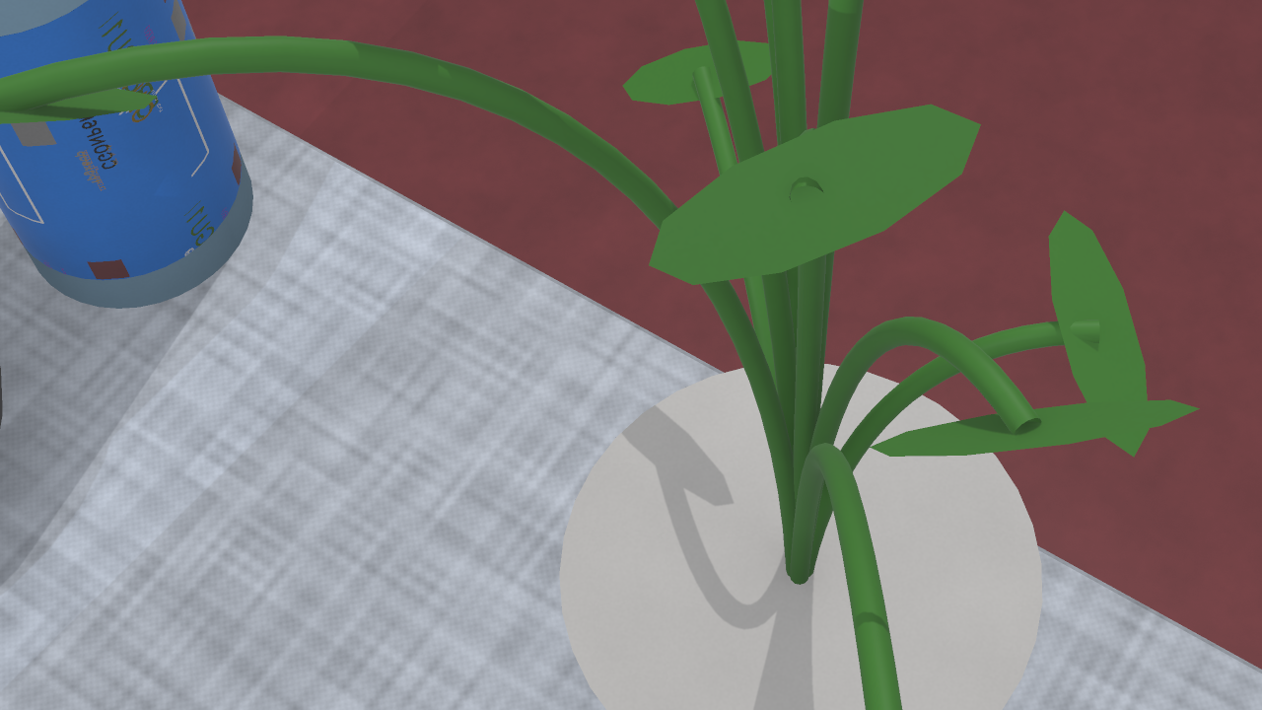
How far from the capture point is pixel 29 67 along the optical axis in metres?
0.444

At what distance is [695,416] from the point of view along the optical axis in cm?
40.4

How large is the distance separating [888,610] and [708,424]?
5.7 centimetres

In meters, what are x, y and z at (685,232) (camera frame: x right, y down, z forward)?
(0.006, -0.014, 0.212)

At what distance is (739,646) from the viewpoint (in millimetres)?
376

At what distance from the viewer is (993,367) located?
0.768ft

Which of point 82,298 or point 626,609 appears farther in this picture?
point 82,298

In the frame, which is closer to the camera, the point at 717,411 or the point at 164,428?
the point at 717,411

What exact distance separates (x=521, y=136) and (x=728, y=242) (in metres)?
1.517

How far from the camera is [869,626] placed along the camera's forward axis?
0.209m

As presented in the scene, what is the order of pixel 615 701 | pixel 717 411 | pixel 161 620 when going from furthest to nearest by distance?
pixel 161 620 → pixel 717 411 → pixel 615 701

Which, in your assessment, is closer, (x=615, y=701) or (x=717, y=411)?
(x=615, y=701)

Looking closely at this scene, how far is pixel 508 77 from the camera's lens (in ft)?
5.736

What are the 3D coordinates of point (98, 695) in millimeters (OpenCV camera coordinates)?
(-136, 87, 474)

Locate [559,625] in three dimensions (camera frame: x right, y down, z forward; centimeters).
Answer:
(-1.8, 6.9, 47.7)

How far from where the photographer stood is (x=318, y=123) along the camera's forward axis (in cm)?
173.3

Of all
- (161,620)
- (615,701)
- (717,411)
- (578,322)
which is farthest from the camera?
(578,322)

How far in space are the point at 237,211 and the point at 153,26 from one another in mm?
84

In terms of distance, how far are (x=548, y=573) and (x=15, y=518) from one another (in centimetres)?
14.6

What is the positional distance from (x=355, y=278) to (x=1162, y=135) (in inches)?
50.26

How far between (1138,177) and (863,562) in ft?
4.924

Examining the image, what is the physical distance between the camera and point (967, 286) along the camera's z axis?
1.600 metres

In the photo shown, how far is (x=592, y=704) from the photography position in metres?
0.465
